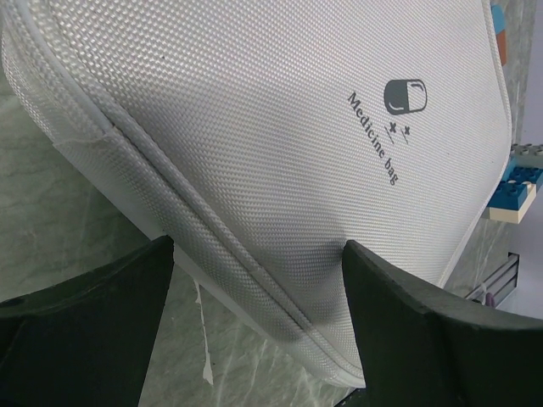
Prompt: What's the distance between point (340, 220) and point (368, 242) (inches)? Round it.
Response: 1 inch

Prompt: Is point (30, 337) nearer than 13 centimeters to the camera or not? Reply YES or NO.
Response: YES

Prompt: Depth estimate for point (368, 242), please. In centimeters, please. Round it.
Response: 16 centimeters

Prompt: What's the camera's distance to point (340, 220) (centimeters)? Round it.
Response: 15 centimeters

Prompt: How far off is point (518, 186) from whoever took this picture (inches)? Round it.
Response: 16 inches

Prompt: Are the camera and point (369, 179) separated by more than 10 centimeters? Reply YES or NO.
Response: YES

